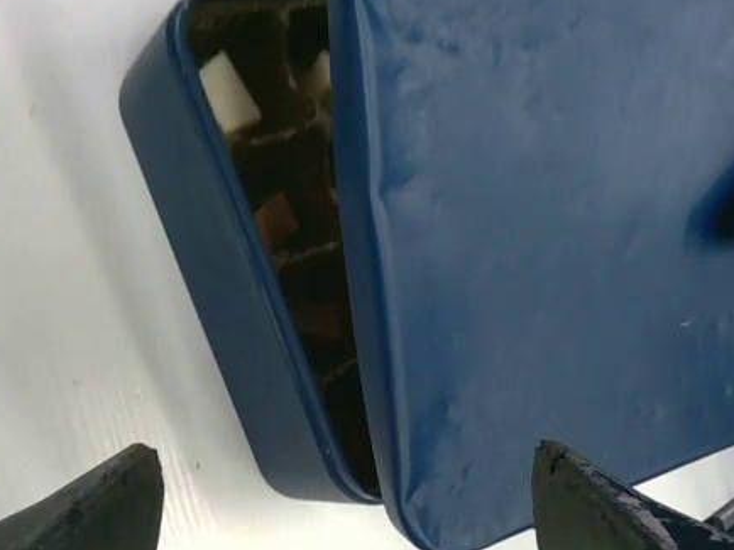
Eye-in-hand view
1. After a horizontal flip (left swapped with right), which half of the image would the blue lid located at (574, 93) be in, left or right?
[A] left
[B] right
[A]
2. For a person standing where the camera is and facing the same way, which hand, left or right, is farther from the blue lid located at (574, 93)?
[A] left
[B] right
[A]
